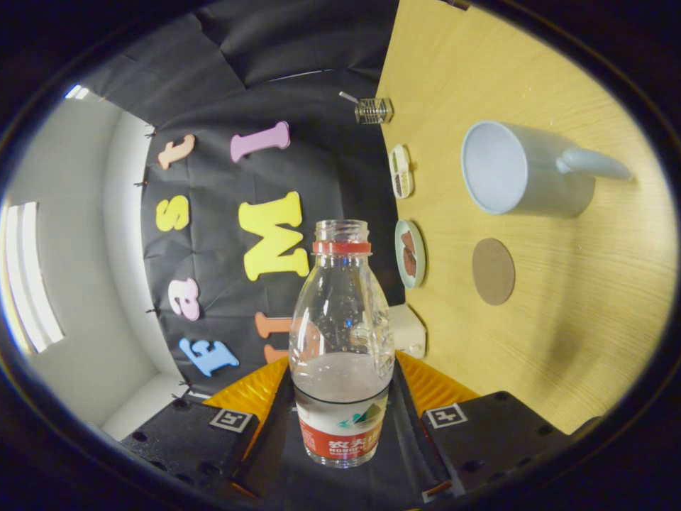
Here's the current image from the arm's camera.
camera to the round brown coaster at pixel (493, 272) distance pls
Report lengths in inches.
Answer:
Approximately 9.6 in.
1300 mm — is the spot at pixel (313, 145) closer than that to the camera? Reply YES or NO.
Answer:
YES
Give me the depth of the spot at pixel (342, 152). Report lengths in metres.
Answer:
0.800 m.
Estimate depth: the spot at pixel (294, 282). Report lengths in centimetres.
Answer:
Around 88.2 cm.
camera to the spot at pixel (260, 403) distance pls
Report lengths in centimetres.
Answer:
That's 7.8 cm.
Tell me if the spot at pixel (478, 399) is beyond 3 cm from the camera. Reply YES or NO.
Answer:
YES
